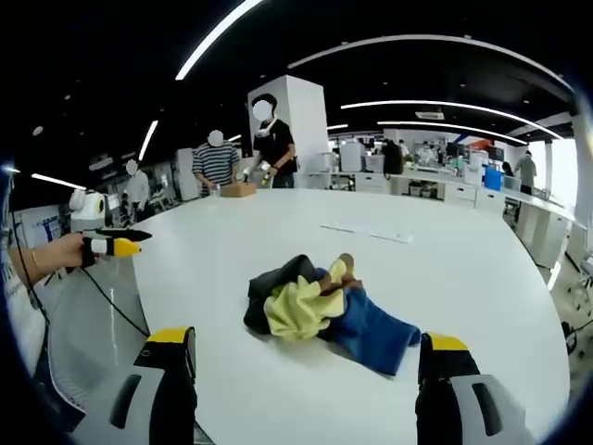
Work out how far the spot at pixel (163, 177) is from the camera's viewpoint.
Estimated at 4376 mm.
Does the spot at pixel (271, 349) appear closer to the camera than the spot at pixel (242, 320) in this picture?
Yes.
Going by depth from the camera, is the spot at pixel (346, 197) the nearer one relative to the spot at pixel (467, 309)?
No.
Can you tell me which is farther away, the spot at pixel (370, 309) or the spot at pixel (176, 271)?
It's the spot at pixel (176, 271).
